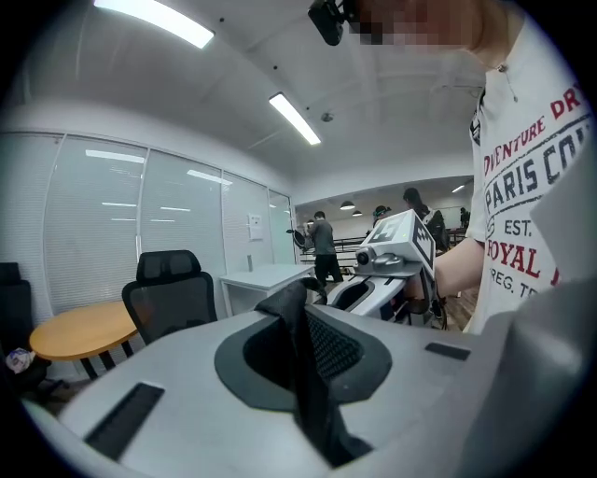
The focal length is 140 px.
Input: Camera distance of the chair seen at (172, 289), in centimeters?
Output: Its depth is about 59.5 centimeters.
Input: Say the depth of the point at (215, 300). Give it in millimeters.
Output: The depth is 1595 millimeters.
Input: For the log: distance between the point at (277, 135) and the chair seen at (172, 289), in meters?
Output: roughly 3.045 meters
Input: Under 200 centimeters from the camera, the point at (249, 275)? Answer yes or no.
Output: yes
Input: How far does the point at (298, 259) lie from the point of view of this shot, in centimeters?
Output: Approximately 349.1 centimeters.
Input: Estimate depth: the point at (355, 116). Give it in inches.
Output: That's 85.5 inches.
